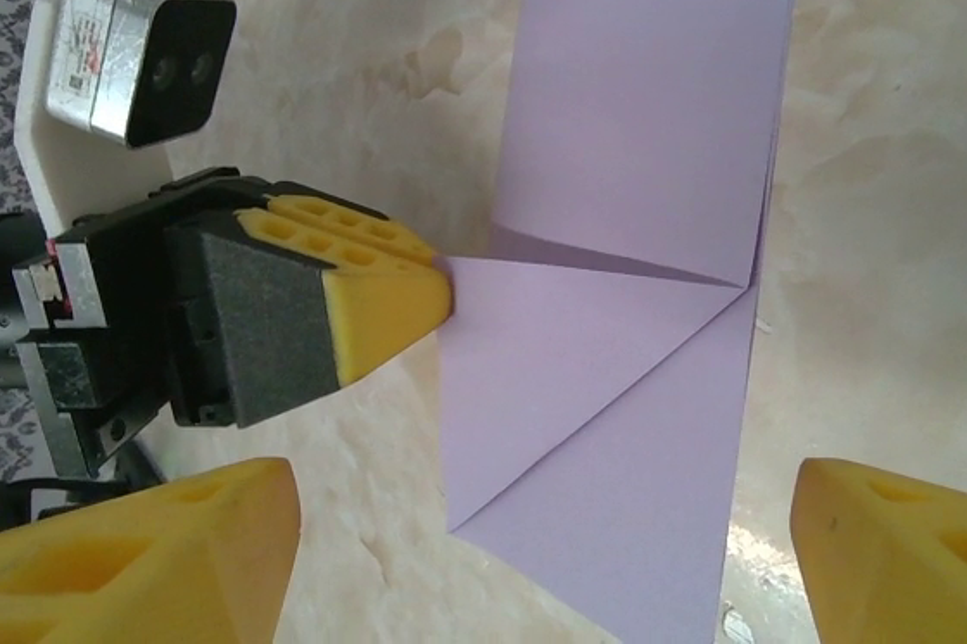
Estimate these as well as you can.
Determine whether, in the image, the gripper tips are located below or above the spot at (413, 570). above
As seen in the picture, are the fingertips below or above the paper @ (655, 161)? below
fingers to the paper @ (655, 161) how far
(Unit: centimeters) ~10.9 centimeters
